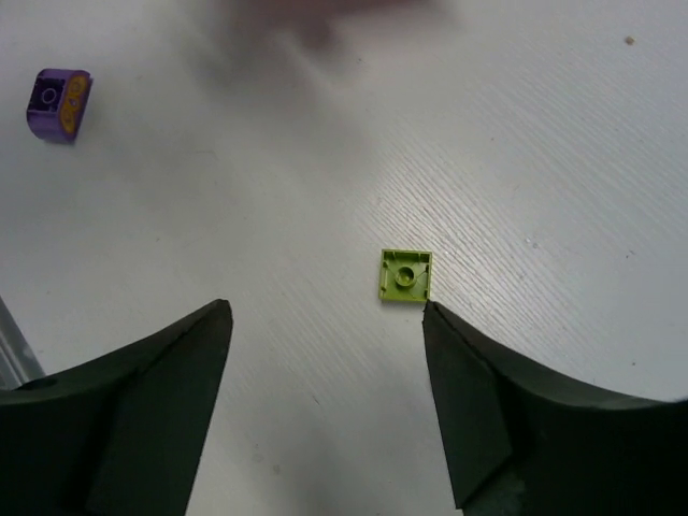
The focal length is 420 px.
- Can you estimate how far the point at (636, 160) is from the point at (79, 463), in mm? Reply in plain English.
- Best guess: 326 millimeters.
- Please compute the straight-line distance between the point at (27, 82) and the point at (611, 25). I need it in mm. Reply in plain English.
- 479 millimeters
- Need depth of the point at (611, 25) from the camera. I need it in mm. Reply in plain English.
- The depth is 289 millimeters.
- How far are the point at (519, 404) and the point at (244, 305) from each other, in mm? Reply in plain English.
- approx 254 millimeters
- Check whether the point at (27, 82) lies at a greater depth than the point at (244, 305).
- yep
- What's the distance to the point at (519, 404) from the camera position, in mm? Reply in plain English.
- About 71 millimeters.
- how far away is the point at (232, 348) from the camera in this shot
I need it in mm. Reply in plain English.
- It's roughly 299 millimeters from the lens.
- What's the camera's distance to the point at (636, 160), in mm? Reply in plain English.
- Estimated at 272 millimeters.
